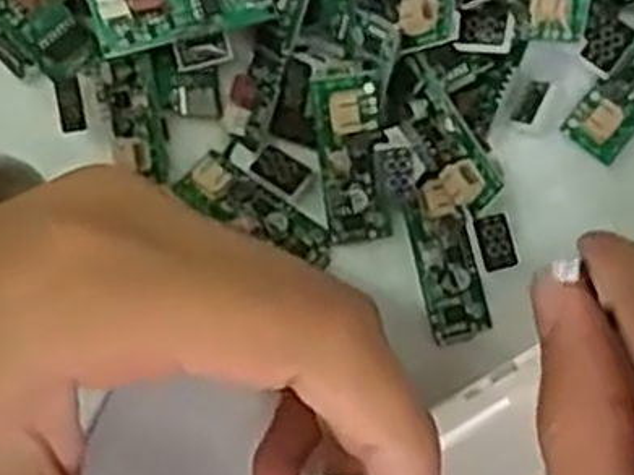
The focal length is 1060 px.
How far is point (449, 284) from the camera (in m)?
0.237
